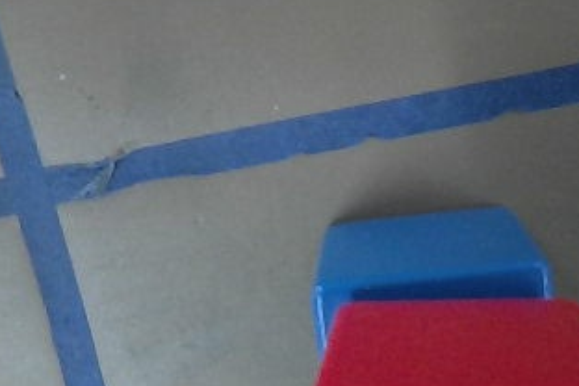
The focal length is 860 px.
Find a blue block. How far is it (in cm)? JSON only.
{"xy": [459, 255], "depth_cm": 18.7}
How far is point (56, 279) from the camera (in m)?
0.223
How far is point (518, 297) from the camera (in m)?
0.176
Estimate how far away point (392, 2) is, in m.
0.210
